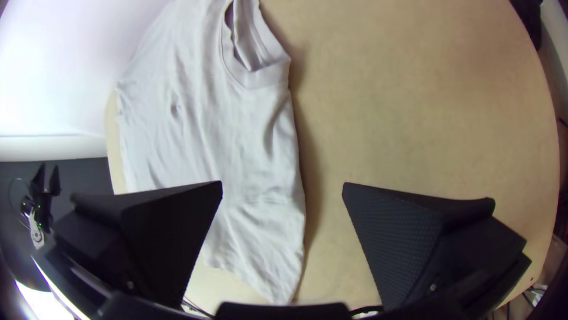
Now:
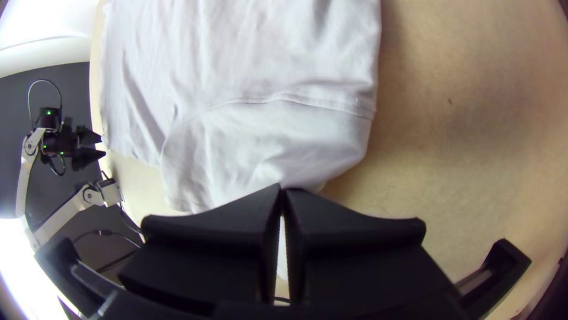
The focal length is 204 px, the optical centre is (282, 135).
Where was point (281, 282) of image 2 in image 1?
hidden
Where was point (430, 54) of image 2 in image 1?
[332, 151]
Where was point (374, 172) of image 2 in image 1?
[321, 223]
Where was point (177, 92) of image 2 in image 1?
hidden
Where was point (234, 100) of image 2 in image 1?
[241, 201]
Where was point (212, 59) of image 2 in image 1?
[220, 176]
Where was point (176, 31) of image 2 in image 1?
[191, 155]
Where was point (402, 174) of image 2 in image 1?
[337, 221]
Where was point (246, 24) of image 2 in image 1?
[234, 154]
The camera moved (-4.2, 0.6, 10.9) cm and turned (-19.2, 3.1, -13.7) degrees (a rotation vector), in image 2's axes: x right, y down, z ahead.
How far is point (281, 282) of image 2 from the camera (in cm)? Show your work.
In image 1: hidden, so can't triangulate
Depth by eye ~ 17.5 cm
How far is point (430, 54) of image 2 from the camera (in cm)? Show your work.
In image 1: (332, 151)
Lens distortion: too large to triangulate
Depth by eye ~ 8.5 cm
